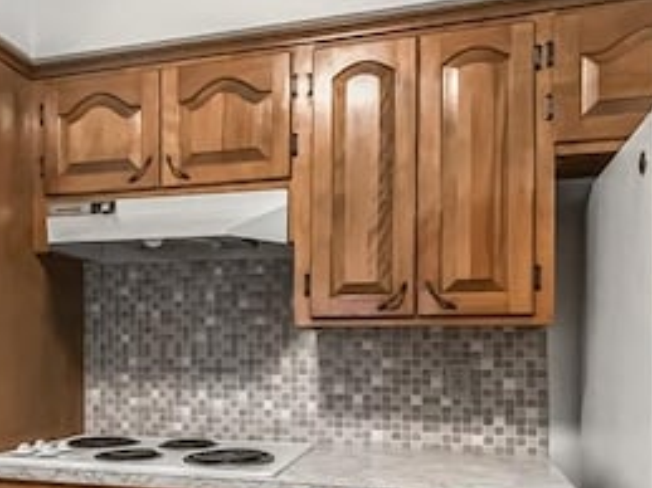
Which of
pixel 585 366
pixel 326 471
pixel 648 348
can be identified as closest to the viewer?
pixel 648 348

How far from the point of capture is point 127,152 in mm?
2235

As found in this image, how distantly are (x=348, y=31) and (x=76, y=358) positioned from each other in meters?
1.38

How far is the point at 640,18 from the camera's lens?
81.3 inches

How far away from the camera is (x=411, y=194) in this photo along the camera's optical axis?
2.09 meters

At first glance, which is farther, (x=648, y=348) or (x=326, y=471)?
(x=326, y=471)

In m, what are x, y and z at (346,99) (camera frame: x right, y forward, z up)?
(0.04, 2.16, 0.38)

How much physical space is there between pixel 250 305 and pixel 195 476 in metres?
0.80

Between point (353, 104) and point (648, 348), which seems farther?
point (353, 104)

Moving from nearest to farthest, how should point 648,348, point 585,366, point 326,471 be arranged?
point 648,348, point 326,471, point 585,366

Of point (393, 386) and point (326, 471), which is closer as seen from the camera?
point (326, 471)

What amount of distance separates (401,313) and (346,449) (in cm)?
51

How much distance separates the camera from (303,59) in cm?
219

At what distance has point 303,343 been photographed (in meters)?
2.40

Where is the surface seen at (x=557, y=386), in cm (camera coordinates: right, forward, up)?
(67, 227, -43)

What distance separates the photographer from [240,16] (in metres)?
2.22

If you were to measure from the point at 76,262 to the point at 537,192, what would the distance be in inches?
59.1

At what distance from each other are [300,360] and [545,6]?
3.88 feet

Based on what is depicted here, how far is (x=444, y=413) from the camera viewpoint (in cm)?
229

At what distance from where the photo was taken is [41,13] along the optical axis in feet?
7.69

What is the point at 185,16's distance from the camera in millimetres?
2252

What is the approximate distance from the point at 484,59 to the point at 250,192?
27.4 inches

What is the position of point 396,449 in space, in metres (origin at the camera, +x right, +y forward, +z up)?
(0.21, 2.27, -0.64)
